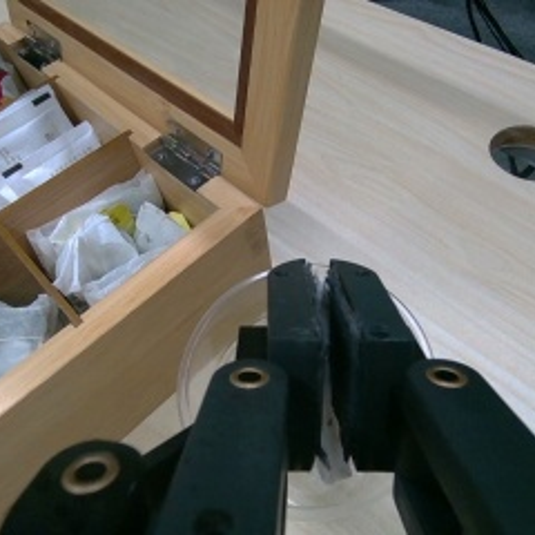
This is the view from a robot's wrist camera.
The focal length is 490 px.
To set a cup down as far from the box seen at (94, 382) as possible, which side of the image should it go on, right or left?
right
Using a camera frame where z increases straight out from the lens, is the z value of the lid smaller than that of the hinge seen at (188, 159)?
no
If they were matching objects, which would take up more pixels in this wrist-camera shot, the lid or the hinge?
the hinge
